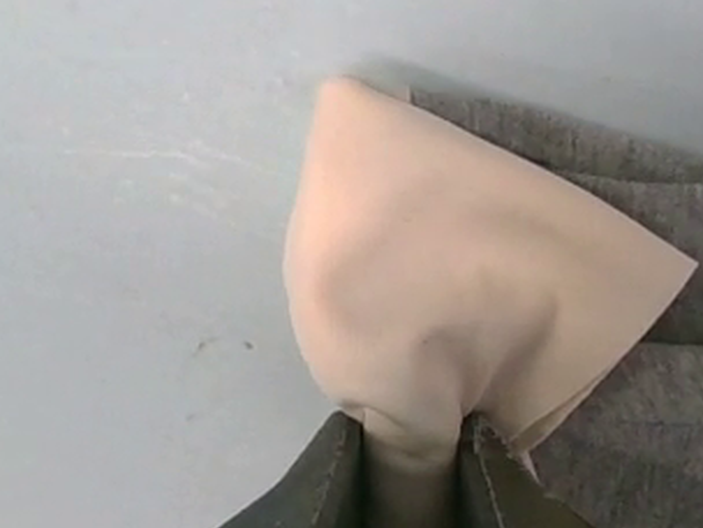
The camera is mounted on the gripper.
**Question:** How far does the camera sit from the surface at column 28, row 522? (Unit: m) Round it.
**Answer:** approx. 0.17 meters

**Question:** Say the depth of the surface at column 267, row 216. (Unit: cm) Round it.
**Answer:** approx. 15 centimeters

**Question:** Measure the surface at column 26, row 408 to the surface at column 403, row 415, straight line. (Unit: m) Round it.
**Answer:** approx. 0.08 meters

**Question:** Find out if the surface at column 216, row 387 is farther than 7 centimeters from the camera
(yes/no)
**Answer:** yes

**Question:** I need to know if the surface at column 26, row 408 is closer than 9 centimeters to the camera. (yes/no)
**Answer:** no

